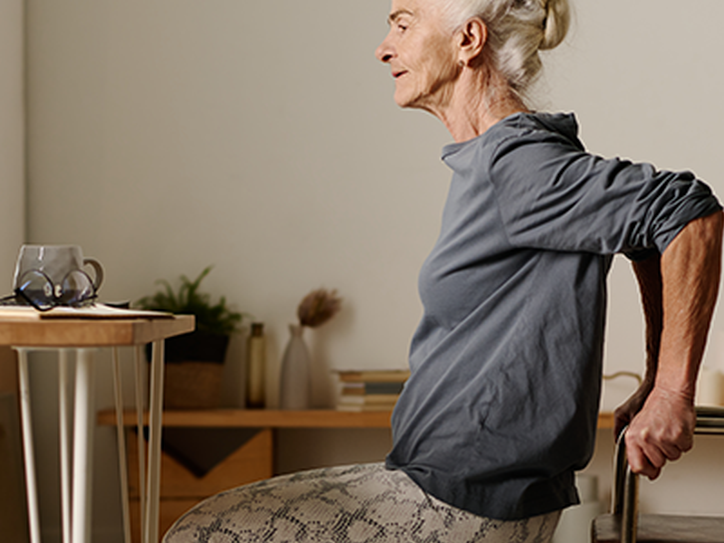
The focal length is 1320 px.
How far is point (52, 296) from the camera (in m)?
1.813
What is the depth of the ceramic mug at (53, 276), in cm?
183.0
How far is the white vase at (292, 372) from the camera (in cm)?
467.2
